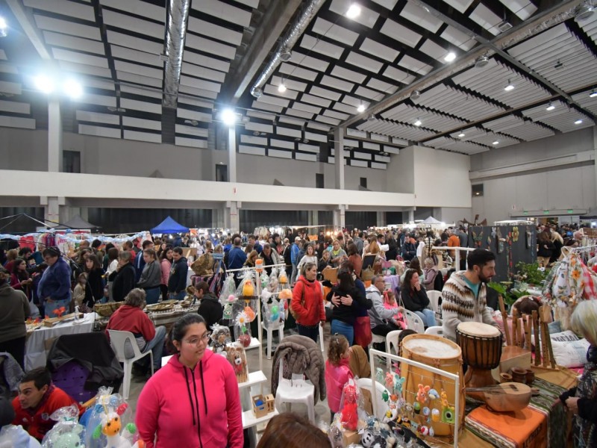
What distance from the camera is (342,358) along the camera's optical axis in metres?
2.20

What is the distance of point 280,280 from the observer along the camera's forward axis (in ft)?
13.3

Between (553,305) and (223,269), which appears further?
(223,269)

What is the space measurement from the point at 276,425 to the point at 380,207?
19340mm

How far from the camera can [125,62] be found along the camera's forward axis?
808cm

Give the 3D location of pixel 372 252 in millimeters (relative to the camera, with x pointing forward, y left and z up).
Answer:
(6281, -1672, -647)

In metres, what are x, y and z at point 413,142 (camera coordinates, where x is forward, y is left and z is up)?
(18.55, -7.62, 5.38)

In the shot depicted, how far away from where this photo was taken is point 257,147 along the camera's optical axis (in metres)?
14.7

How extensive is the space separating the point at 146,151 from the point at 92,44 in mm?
6122

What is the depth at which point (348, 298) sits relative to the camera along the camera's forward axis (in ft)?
9.18

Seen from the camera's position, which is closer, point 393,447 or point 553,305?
point 393,447

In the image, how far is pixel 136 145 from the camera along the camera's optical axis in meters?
12.7

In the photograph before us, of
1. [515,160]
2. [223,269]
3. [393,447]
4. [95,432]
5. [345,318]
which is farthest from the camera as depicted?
[515,160]

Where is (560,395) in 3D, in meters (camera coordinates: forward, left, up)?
(1.79, -1.68, -1.10)

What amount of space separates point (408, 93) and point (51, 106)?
40.9 ft

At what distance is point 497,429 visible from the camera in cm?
150

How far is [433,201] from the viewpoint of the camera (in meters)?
19.4

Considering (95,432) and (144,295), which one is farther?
(144,295)

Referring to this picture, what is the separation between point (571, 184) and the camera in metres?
16.6

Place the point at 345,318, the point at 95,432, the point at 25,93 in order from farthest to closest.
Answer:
the point at 25,93, the point at 345,318, the point at 95,432

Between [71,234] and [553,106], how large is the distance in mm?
18694

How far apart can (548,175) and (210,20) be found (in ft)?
69.1

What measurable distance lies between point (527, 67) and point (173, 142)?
14.2 m
